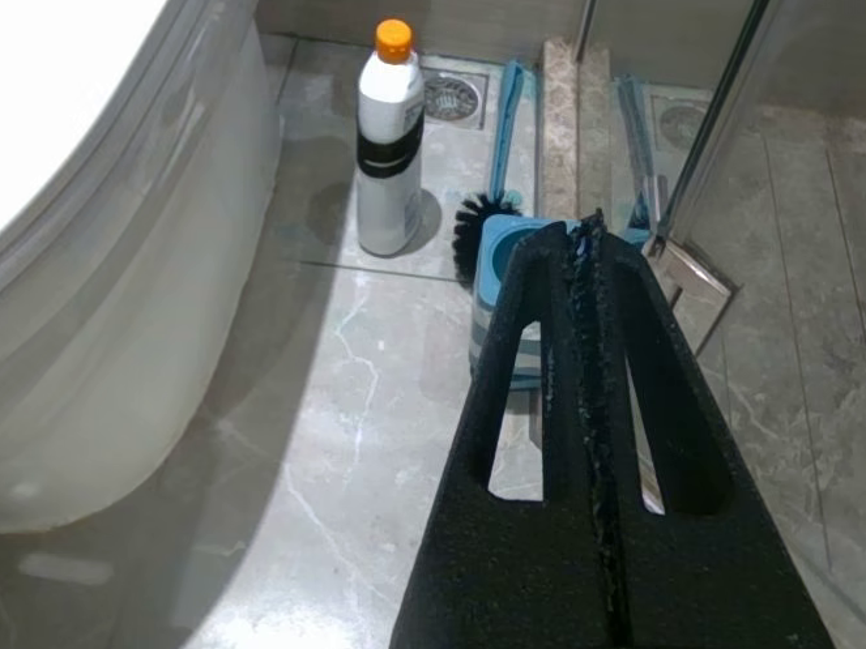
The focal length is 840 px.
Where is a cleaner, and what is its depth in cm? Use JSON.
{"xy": [392, 81], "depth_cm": 75.7}
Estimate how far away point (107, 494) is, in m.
0.687
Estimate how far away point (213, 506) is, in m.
0.741
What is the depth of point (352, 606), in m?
0.709
